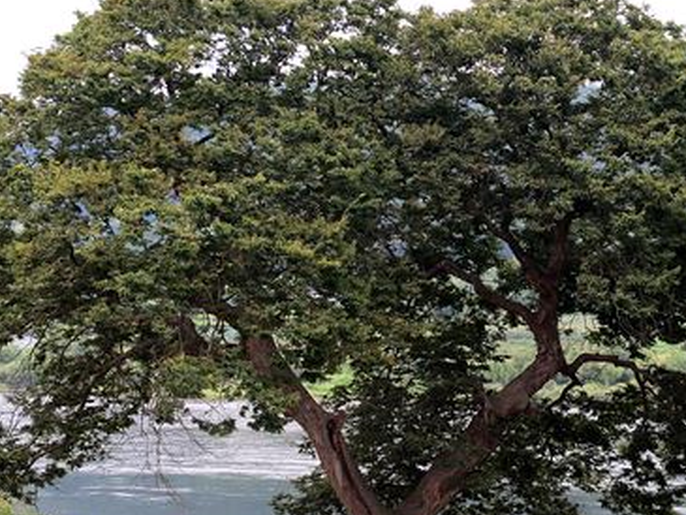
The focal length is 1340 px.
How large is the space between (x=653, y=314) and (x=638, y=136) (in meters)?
3.35

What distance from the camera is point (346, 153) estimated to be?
2356 centimetres

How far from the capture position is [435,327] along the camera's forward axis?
89.4 feet

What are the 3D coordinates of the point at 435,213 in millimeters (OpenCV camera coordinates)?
(1768, -848, 25741)

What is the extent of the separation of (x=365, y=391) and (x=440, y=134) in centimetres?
669

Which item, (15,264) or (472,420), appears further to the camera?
(472,420)

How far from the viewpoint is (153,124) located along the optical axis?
79.4 ft

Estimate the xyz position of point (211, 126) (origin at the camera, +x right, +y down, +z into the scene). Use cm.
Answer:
(-236, -234, 2431)

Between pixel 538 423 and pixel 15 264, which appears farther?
pixel 538 423

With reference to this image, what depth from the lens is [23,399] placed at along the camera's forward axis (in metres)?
26.3

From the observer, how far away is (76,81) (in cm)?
2438

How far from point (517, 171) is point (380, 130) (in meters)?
2.96

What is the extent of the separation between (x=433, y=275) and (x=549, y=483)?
17.4 ft

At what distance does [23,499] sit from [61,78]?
8388 mm

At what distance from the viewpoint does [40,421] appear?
2655 centimetres

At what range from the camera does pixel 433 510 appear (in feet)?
89.0

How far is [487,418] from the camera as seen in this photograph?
26.8m

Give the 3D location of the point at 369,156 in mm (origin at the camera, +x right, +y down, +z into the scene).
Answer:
(477, -1812, 24261)

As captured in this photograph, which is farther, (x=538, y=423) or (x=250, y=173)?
(x=538, y=423)

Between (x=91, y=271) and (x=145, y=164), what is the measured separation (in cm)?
210

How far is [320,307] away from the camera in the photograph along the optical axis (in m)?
23.6
